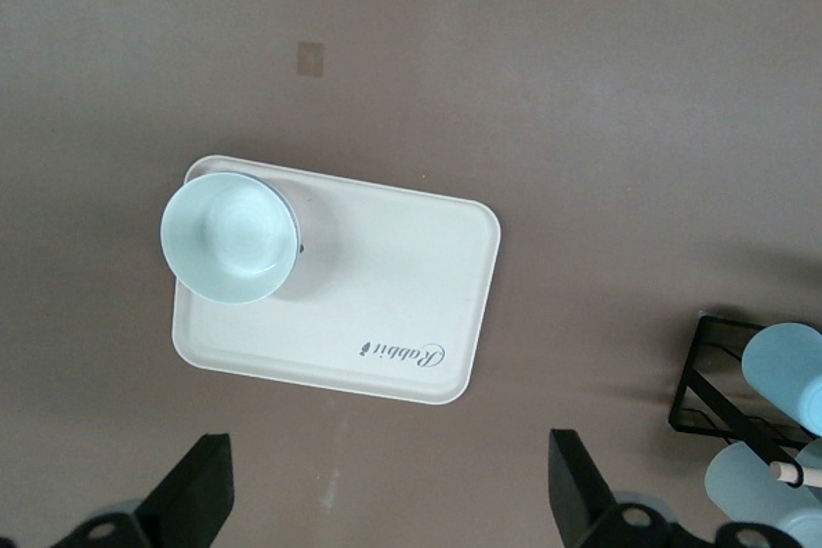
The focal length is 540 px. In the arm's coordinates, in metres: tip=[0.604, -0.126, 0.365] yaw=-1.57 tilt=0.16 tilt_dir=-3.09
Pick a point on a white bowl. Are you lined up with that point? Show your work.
White bowl: at (231, 232)
Where the gripper would land: (412, 209)
Gap right in the image ≈ -0.173 m
Gap up in the image ≈ -0.016 m
Image right, in the arm's axes = (cos(yaw), sin(yaw)) = (cos(-1.57), sin(-1.57)) = (0.001, -1.000)
Image up, in the arm's axes = (-sin(yaw), cos(yaw)) = (1.000, 0.001)
Move = gap right × image right + gap up × image up = -0.173 × (0.001, -1.000) + (-0.016) × (1.000, 0.001) = (-0.016, 0.173) m
Goal = tip + move = (0.604, -0.126) + (-0.016, 0.173) = (0.588, 0.047) m
Length of the move = √((-0.016)² + 0.173²) = 0.174 m
Lined up (within 0.02 m)? 0.174 ≥ 0.02, so no
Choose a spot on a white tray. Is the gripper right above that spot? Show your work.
White tray: at (375, 315)
Where the gripper would land: (412, 209)
Gap right in the image ≈ -0.041 m
Gap up in the image ≈ -0.109 m
Image right, in the arm's axes = (cos(yaw), sin(yaw)) = (cos(-1.57), sin(-1.57)) = (0.001, -1.000)
Image up, in the arm's axes = (-sin(yaw), cos(yaw)) = (1.000, 0.001)
Move = gap right × image right + gap up × image up = -0.041 × (0.001, -1.000) + (-0.109) × (1.000, 0.001) = (-0.109, 0.041) m
Goal = tip + move = (0.604, -0.126) + (-0.109, 0.041) = (0.495, -0.085) m
Length of the move = √((-0.109)² + 0.041²) = 0.116 m
Lined up (within 0.02 m)? 0.116 ≥ 0.02, so no
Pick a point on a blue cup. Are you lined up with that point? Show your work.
Blue cup: at (792, 365)
Where the gripper would land: (412, 209)
Gap right in the image ≈ 0.312 m
Gap up in the image ≈ -0.112 m
Image right, in the arm's axes = (cos(yaw), sin(yaw)) = (cos(-1.57), sin(-1.57)) = (0.001, -1.000)
Image up, in the arm's axes = (-sin(yaw), cos(yaw)) = (1.000, 0.001)
Move = gap right × image right + gap up × image up = 0.312 × (0.001, -1.000) + (-0.112) × (1.000, 0.001) = (-0.112, -0.312) m
Goal = tip + move = (0.604, -0.126) + (-0.112, -0.312) = (0.492, -0.438) m
Length of the move = √((-0.112)² + (-0.312)²) = 0.331 m
Lined up (within 0.02 m)? 0.331 ≥ 0.02, so no
